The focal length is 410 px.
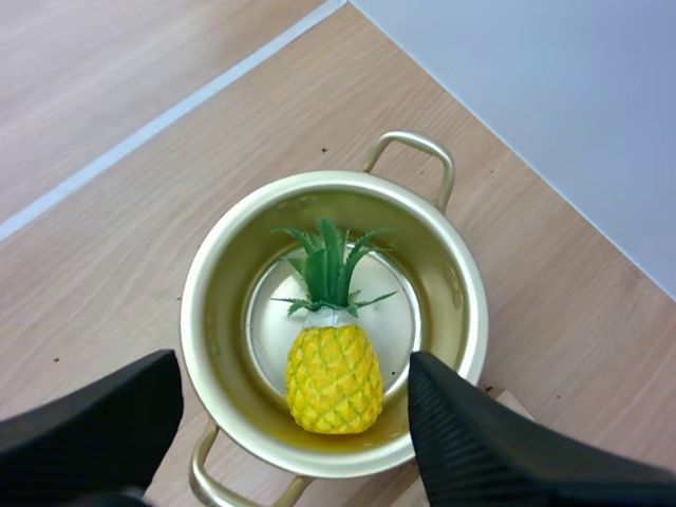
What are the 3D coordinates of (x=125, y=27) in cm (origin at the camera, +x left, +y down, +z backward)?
(18.7, -19.8, -35.3)

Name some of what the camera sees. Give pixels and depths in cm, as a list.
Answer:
- open pot [206, 306]: 22.5 cm

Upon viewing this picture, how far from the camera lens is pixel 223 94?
13.28 inches

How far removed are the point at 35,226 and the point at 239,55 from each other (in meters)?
0.210

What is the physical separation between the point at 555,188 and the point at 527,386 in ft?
0.505

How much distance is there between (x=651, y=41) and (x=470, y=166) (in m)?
0.178

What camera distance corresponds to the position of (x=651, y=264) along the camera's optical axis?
304 millimetres

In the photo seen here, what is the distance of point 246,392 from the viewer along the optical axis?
233 millimetres

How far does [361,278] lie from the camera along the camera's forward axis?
0.295 m

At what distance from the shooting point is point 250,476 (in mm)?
261

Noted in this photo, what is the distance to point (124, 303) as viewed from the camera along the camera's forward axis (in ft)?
0.944

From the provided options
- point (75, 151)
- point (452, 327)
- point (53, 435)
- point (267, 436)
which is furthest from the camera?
point (75, 151)

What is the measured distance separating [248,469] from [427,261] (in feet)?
0.575

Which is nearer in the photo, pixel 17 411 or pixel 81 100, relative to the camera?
pixel 17 411

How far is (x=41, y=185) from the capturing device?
310mm

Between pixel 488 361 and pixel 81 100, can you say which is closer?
pixel 488 361

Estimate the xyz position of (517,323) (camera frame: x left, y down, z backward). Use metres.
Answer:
(-0.126, 0.048, -0.294)

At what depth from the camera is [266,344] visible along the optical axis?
10.91 inches
